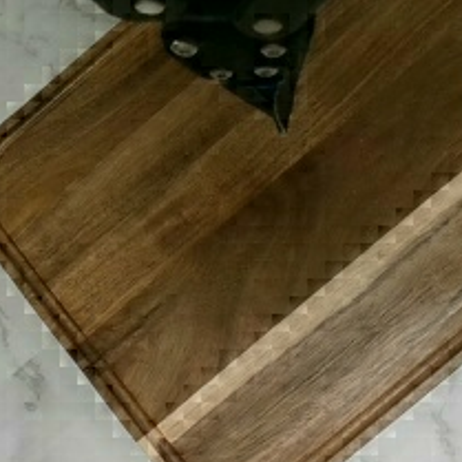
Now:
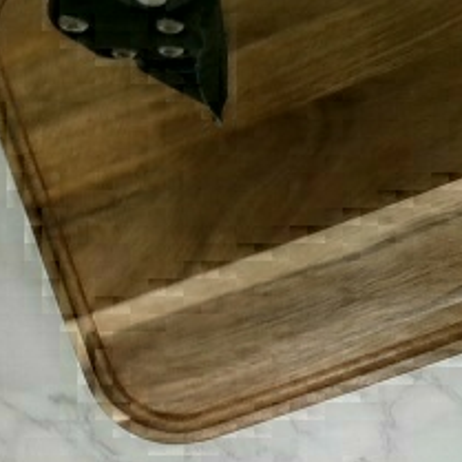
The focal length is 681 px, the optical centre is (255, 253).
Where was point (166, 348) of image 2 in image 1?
[230, 431]
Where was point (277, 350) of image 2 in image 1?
[325, 400]
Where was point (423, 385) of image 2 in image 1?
[461, 386]
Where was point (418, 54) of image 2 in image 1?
[354, 107]
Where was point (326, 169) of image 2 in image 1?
[311, 230]
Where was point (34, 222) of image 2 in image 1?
[80, 363]
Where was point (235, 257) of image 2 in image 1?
[260, 333]
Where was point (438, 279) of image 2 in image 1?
[440, 291]
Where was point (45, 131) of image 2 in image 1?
[63, 280]
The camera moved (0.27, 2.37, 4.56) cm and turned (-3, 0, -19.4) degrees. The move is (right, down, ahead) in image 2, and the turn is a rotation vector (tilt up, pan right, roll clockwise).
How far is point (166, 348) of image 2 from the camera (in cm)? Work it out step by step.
Match in image 1: (230, 431)
Lens distortion: small
With the camera's turn undone = (230, 431) rotated by (3, 0, 19.4) degrees = (179, 376)
Parallax in y = 376 - 348 = 28 px
Pixels from centre = 376 - 253 = 123 px
Depth = (focal length * move down - pixels from centre * move ahead) / parallax = (681 * 2.37 - 123 * 4.56) / 28 = (1613.97 - 560.88) / 28 = 1053.09 / 28 = 37.6 cm
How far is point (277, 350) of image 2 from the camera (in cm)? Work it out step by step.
Match in image 1: (325, 400)
Lens distortion: small
With the camera's turn undone = (325, 400) rotated by (3, 0, 19.4) degrees = (278, 378)
Parallax in y = 378 - 350 = 28 px
Pixels from centre = 378 - 253 = 125 px
Depth = (focal length * move down - pixels from centre * move ahead) / parallax = (681 * 2.37 - 125 * 4.56) / 28 = (1613.97 - 570) / 28 = 1043.97 / 28 = 37.3 cm
